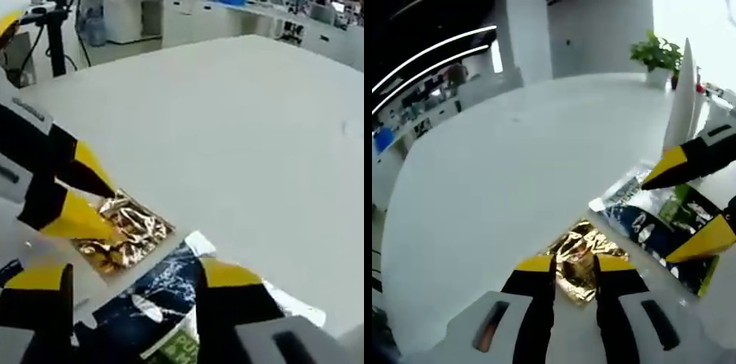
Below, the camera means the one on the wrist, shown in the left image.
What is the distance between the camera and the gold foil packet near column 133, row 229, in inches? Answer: About 7.7 in.
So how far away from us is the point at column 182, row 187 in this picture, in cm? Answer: About 23.5 cm.
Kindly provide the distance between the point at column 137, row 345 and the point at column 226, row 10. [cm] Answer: About 254.3 cm.
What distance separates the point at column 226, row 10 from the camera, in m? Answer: About 2.034 m.
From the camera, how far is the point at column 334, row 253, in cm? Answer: About 19.0 cm.
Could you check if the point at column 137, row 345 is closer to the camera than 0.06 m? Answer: No.
